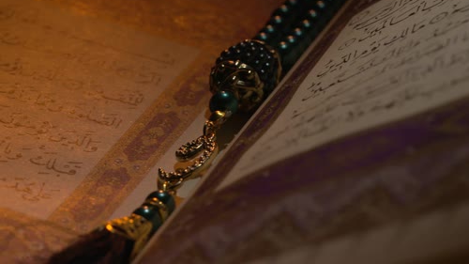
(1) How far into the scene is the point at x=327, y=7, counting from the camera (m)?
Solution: 0.373 m.
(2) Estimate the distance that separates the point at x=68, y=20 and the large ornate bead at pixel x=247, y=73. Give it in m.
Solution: 0.077 m.
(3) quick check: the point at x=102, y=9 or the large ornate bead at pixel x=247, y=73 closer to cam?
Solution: The large ornate bead at pixel x=247, y=73.
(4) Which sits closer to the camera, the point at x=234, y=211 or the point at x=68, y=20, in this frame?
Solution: The point at x=234, y=211.
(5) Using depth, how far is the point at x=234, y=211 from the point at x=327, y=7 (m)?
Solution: 0.130 m.
